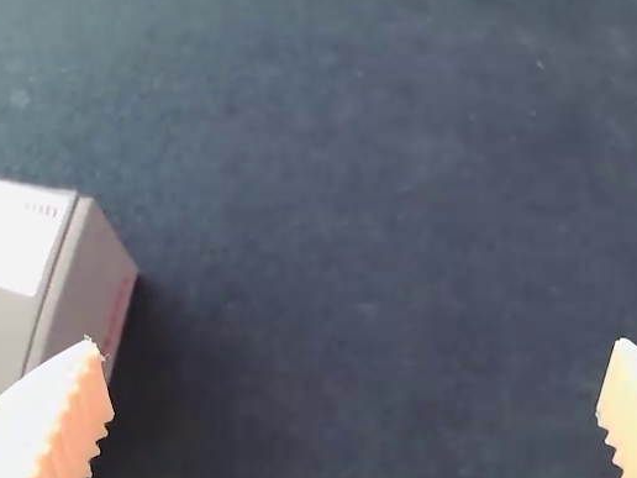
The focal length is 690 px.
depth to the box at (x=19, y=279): 25.4 centimeters.
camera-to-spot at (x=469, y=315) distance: 34.2 centimeters.
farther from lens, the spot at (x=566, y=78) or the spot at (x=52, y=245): The spot at (x=566, y=78).
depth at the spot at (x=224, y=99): 39.4 centimeters.
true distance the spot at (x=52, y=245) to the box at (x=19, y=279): 2.1 centimeters.
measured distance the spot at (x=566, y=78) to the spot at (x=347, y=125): 15.0 centimeters.
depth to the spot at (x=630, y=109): 39.8 centimeters.
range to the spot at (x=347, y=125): 38.7 centimeters.
